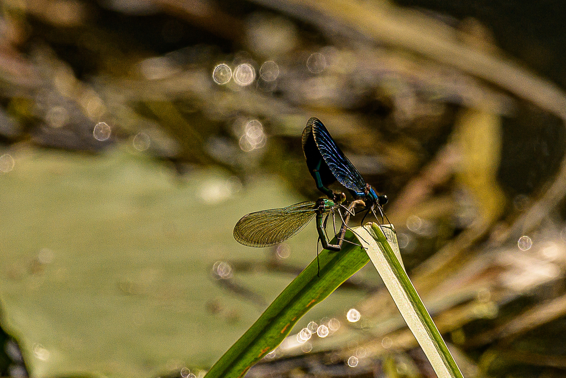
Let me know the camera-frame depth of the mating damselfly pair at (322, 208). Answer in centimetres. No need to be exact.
25
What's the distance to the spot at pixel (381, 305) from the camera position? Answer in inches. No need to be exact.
13
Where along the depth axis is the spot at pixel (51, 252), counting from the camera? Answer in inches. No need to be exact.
13
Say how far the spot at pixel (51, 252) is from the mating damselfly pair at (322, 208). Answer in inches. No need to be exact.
6
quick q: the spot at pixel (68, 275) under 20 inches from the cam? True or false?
True.
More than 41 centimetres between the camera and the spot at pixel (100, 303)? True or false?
False.
